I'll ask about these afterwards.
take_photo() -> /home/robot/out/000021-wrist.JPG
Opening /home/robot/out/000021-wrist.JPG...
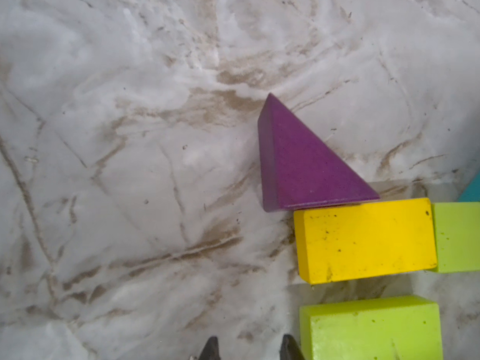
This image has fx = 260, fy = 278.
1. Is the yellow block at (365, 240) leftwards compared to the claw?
no
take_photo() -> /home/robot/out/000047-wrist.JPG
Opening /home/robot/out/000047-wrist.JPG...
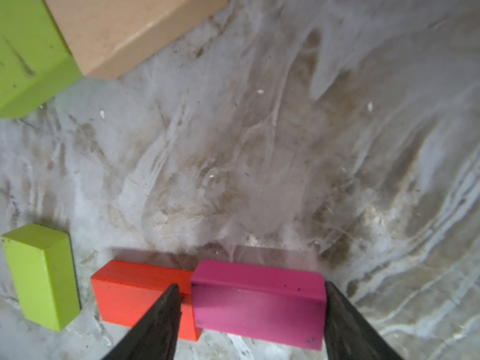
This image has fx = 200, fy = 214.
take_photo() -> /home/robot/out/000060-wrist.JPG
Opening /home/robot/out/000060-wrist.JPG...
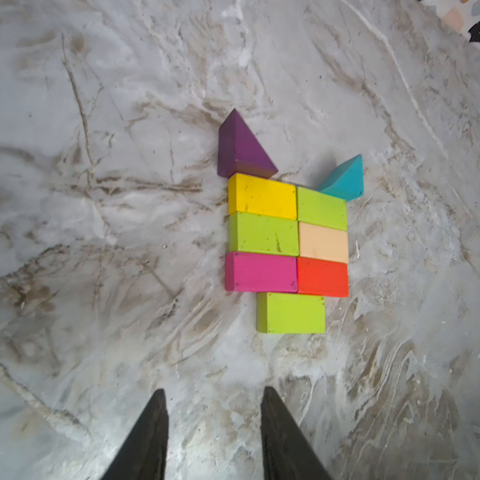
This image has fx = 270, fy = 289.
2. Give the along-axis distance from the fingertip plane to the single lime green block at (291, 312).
~4.4 inches
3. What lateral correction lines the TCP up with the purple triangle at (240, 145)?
right 0.8 inches
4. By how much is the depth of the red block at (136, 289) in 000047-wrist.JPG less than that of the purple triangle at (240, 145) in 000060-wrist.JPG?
4.0 inches
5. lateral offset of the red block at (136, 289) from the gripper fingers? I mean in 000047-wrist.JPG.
left 2.3 inches
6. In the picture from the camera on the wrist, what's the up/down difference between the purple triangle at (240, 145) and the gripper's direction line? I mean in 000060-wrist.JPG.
up 2.4 inches
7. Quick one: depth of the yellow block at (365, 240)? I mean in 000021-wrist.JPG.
~4.4 inches
